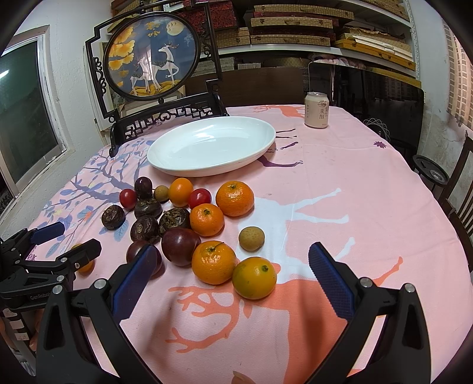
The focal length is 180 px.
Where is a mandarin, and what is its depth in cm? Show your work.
Location: (235, 198)
Endpoints: (223, 184), (246, 212)
Size in pixels = √((246 - 223)² + (212 - 184)²) = 36 px
True size ≈ 4.3 cm
Depth = focal length · true size / size in pixels = 180 · 4.3 / 36 = 21.5 cm
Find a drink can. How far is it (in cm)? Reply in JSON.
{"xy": [316, 100], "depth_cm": 37.3}
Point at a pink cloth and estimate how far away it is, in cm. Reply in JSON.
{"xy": [335, 185], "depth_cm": 23.2}
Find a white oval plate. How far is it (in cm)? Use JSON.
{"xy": [212, 146], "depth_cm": 37.3}
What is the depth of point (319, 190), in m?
0.23
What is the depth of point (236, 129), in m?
0.42
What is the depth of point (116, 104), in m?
1.23
